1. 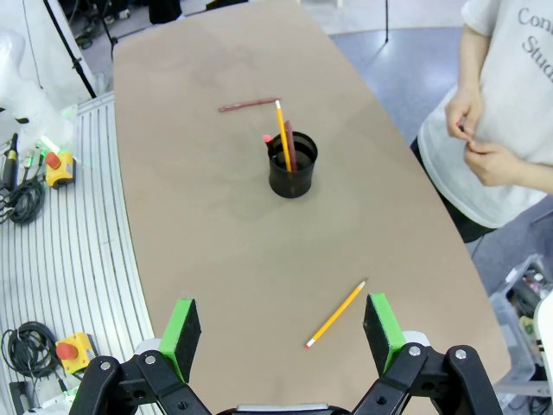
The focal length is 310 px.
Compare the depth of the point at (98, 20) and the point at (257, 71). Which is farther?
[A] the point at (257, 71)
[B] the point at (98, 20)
B
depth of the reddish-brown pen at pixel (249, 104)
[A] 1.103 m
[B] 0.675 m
B
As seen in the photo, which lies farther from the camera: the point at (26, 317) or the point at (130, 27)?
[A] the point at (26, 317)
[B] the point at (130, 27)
B
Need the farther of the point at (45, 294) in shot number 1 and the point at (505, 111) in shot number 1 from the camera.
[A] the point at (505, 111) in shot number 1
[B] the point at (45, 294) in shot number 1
B
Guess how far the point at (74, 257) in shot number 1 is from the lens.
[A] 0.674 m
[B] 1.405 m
A
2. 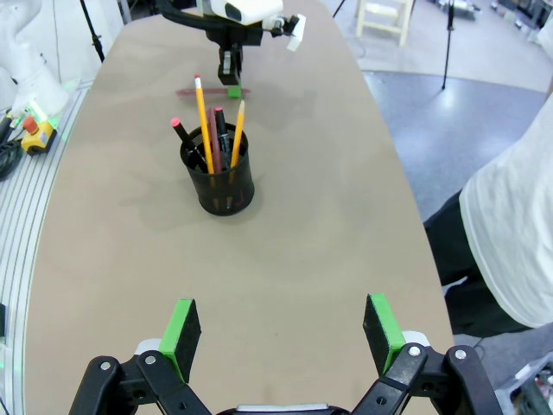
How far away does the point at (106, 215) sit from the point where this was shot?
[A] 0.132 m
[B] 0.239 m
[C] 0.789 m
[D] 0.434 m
D
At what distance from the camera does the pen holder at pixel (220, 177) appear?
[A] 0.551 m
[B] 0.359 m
B
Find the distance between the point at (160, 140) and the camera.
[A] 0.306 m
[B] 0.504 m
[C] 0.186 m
B
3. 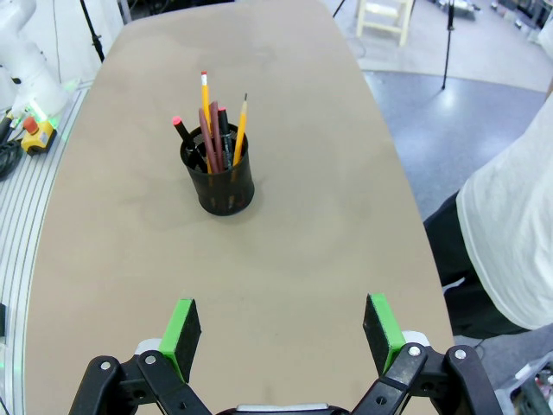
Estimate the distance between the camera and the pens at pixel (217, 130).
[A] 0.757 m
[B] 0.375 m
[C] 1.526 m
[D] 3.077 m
B
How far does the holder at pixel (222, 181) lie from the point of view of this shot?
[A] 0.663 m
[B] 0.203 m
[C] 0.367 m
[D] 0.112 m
C
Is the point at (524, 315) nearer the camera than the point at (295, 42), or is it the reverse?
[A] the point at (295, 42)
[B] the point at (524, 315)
B
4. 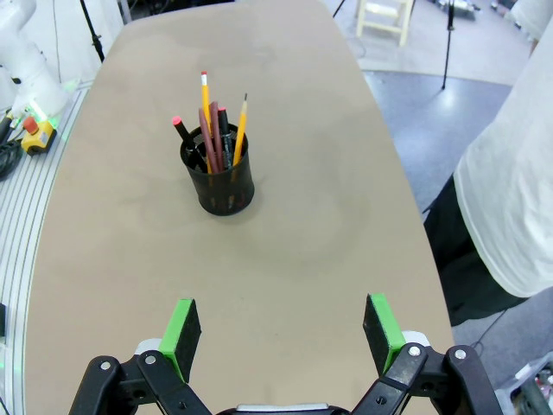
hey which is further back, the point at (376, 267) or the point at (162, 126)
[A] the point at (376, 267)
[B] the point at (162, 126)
B
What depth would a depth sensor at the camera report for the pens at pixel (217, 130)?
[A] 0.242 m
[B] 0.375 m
B
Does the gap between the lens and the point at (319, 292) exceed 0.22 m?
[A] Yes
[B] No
A
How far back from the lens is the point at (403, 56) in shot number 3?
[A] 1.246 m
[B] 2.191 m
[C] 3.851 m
B
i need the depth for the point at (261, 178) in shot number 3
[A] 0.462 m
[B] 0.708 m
A
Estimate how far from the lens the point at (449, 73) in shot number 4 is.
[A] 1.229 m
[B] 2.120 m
B
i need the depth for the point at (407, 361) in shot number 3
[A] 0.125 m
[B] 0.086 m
B
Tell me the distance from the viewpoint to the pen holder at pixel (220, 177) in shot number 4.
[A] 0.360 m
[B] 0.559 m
A
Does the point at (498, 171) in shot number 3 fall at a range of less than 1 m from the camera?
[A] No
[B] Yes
B
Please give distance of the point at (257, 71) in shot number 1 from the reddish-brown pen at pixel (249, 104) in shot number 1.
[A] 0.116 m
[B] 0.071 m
A
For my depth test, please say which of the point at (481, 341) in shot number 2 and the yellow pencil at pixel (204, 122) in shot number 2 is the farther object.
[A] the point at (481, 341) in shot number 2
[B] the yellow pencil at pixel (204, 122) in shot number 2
A
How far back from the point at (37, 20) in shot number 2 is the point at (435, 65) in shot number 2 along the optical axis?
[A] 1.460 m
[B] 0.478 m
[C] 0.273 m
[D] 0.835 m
A
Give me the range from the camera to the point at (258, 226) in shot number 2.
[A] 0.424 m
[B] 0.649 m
A
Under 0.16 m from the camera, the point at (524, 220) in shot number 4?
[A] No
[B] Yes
A
